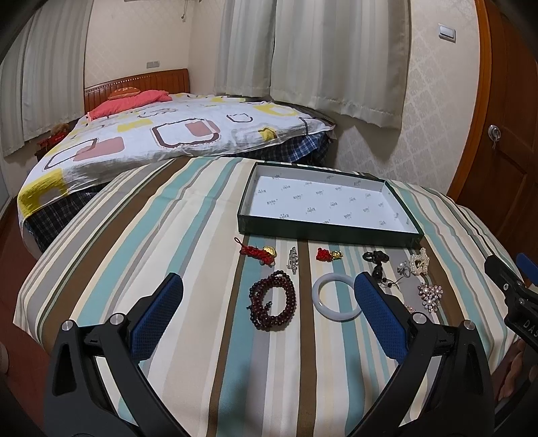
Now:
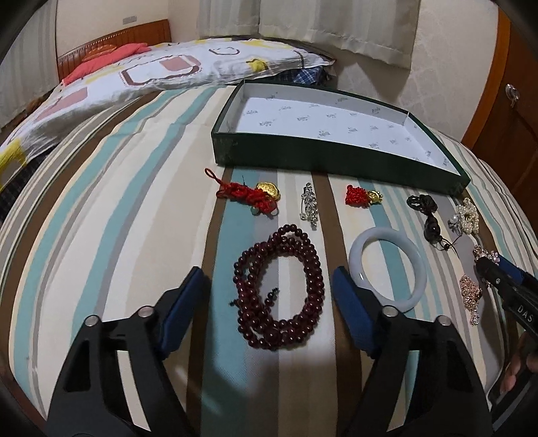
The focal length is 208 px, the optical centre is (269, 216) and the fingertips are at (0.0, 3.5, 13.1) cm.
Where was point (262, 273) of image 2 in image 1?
[263, 294]
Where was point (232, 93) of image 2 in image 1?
[249, 177]
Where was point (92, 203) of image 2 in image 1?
[152, 251]
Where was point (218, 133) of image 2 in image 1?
[241, 215]
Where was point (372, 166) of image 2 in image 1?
[341, 235]
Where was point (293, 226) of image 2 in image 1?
[281, 271]
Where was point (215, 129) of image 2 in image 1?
[239, 211]
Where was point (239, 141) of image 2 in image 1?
[254, 221]
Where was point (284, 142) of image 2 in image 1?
[283, 222]
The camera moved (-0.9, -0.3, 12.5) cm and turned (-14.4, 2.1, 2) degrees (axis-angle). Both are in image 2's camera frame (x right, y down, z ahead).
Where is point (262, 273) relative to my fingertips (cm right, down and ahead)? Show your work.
Match in image 1: (263, 294)
Lens distortion: too large to triangulate
Depth ~ 12.7 cm
Right of the camera = (x - centre x) * depth / focal length = (262 - 269) * 12.7 / 208 = -0.4 cm
Down from the camera = (y - centre y) * depth / focal length = (273 - 216) * 12.7 / 208 = 3.5 cm
From the fingertips = (right, down, depth) - fingertips = (-0.4, 3.5, 12.7) - (0.0, 3.5, 13.1) = (-0.4, 0.0, -0.4) cm
Between the fingers? yes
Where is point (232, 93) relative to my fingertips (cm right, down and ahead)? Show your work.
Match in image 1: (249, 177)
Lens distortion: too large to triangulate
Depth ~ 24.2 cm
Right of the camera ~ -4.9 cm
Down from the camera ~ -16.6 cm
From the fingertips = (right, down, depth) - fingertips = (-4.9, -16.6, 24.2) - (0.0, 3.5, 13.1) = (-4.9, -20.1, 11.1) cm
Between the fingers? no
